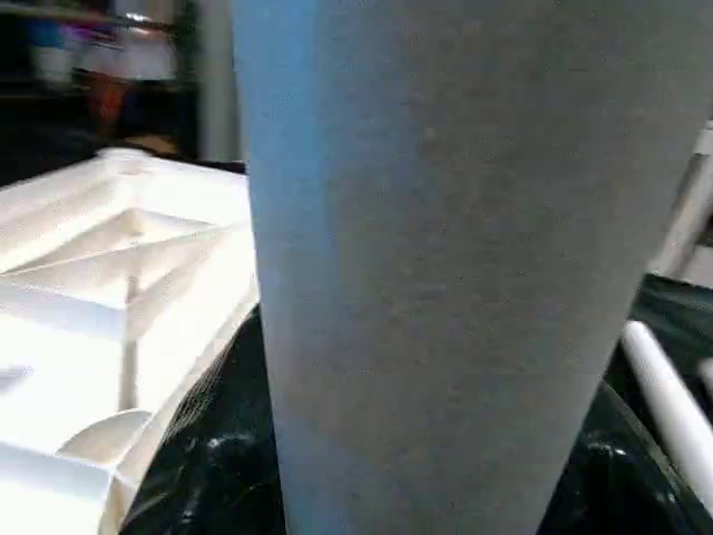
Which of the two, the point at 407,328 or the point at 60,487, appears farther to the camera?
the point at 60,487

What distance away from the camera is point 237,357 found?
69 mm

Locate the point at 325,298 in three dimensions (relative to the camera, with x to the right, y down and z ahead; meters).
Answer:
(-0.003, 0.003, 0.053)

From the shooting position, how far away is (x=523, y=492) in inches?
2.43

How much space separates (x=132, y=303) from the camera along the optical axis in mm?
355

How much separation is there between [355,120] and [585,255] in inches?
1.12

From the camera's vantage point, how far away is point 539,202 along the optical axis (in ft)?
0.148

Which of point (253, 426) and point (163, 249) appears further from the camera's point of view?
point (163, 249)

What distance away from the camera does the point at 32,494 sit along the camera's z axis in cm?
20.0

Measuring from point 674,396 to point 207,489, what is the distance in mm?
397

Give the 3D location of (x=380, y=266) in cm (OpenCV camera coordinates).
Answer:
(0.3, 0.0, 4.9)

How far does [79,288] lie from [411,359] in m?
0.390

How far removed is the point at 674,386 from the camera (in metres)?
0.353

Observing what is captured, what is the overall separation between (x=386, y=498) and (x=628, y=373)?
40.4 centimetres

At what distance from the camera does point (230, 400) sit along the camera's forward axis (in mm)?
61

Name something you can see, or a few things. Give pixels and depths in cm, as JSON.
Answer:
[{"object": "held leg", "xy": [423, 246], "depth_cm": 4.8}]

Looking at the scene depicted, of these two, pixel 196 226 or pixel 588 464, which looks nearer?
pixel 588 464

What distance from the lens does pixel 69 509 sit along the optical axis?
198mm
